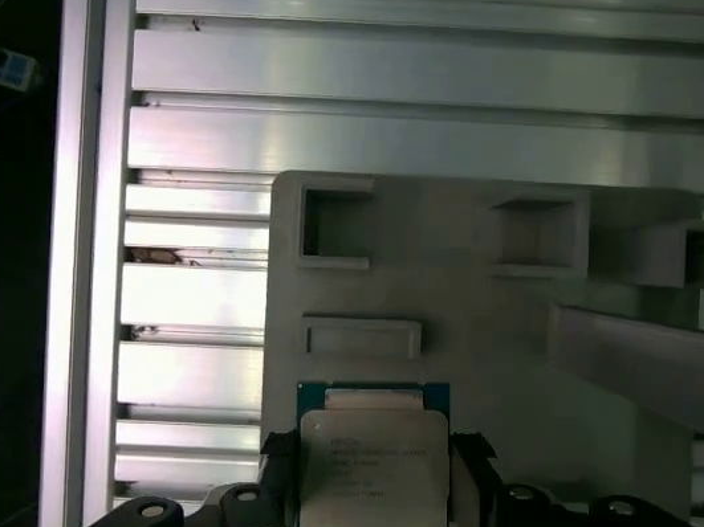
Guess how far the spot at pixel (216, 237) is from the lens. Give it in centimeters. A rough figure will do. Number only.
26
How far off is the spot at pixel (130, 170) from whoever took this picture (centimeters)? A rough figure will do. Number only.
26
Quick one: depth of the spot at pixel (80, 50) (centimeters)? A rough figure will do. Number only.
26
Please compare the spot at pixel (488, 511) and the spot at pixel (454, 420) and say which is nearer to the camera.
spot at pixel (488, 511)
